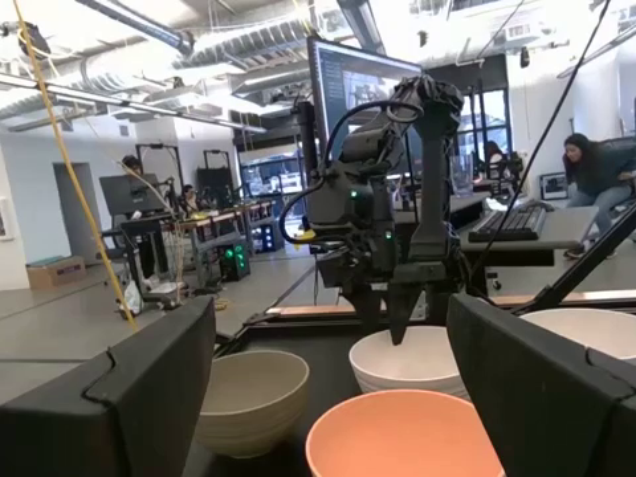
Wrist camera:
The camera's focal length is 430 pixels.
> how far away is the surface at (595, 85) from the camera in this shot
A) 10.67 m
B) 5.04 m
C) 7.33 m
B)
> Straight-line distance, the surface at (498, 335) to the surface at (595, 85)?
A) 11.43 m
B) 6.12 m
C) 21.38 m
B)
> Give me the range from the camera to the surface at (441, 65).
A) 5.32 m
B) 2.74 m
A)
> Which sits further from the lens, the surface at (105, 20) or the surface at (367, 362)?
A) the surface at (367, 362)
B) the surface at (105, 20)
B)
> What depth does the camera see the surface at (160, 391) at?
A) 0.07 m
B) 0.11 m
A)
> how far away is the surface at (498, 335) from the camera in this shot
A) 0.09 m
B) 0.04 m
A)
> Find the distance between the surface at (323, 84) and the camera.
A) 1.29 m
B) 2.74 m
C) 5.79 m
A)
